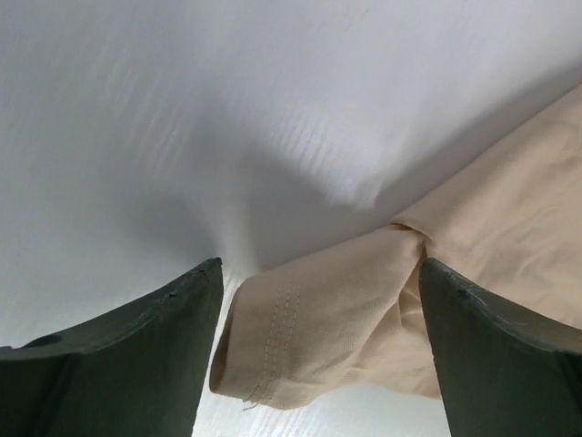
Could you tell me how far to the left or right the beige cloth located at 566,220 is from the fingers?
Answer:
right 131 millimetres
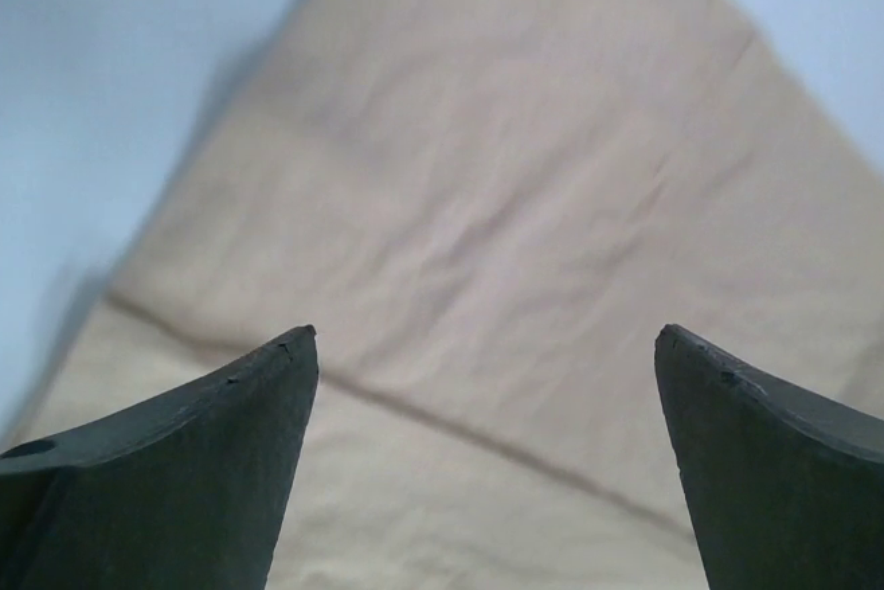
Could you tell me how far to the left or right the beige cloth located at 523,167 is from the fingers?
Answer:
right 17 millimetres
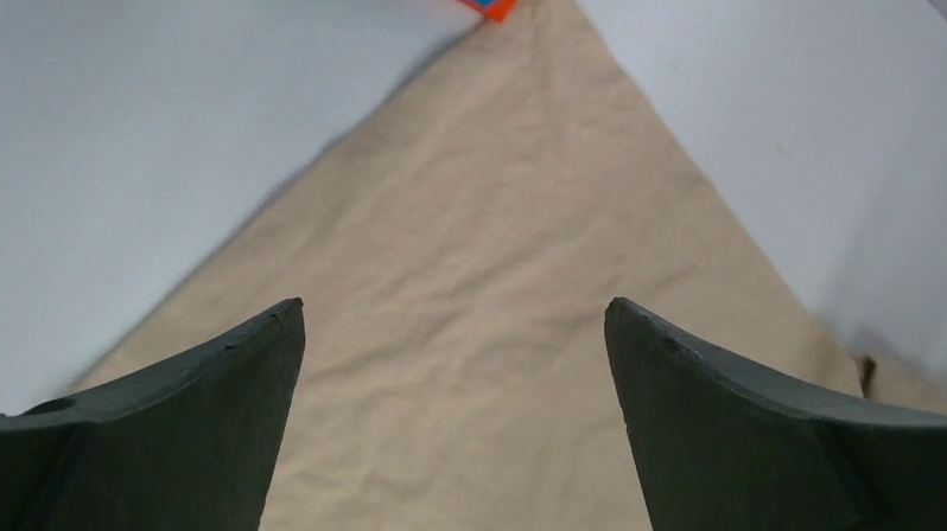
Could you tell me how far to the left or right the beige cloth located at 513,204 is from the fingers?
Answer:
right 36 millimetres
